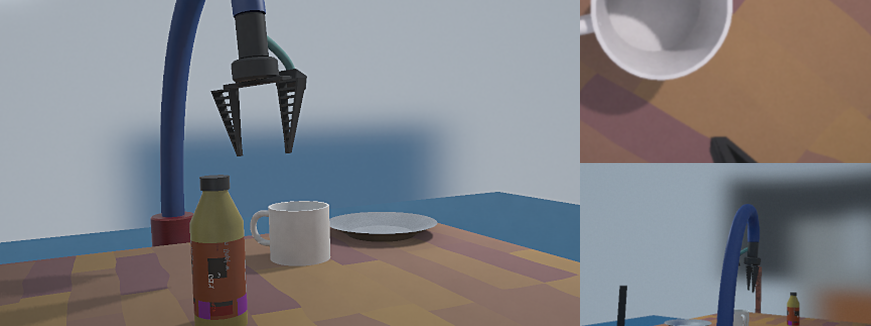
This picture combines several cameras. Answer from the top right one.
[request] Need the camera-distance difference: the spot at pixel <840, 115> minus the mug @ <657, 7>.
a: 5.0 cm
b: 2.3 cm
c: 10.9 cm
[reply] c
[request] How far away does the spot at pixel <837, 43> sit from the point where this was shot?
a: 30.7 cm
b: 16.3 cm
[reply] a
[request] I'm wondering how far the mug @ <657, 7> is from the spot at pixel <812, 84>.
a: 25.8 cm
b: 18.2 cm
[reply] b
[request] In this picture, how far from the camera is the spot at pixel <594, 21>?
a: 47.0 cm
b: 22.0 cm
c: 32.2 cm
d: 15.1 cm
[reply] d
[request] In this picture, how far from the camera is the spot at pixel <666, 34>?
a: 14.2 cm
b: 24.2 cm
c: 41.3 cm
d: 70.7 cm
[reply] b
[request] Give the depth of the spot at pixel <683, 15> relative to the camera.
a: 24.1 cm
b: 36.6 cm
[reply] a
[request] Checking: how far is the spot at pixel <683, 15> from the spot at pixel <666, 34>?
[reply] 2.3 cm
